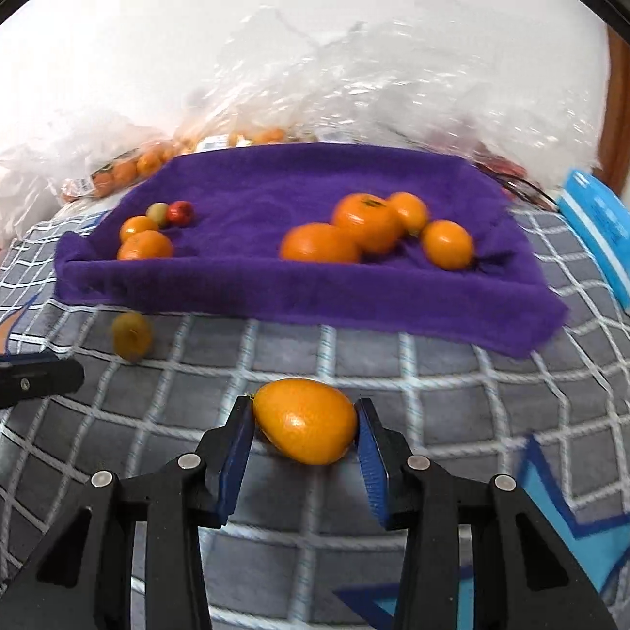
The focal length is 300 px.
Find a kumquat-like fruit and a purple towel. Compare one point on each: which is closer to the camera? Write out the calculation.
Kumquat-like fruit: at (306, 420), depth: about 9.8 cm
Purple towel: at (298, 286), depth: about 14.7 cm
Depths: 9.8 < 14.7
Answer: kumquat-like fruit
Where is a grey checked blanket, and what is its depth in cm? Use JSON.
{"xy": [347, 359], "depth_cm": 15.0}
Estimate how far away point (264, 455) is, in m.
0.120
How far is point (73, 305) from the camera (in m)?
0.193
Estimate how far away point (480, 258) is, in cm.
16.7
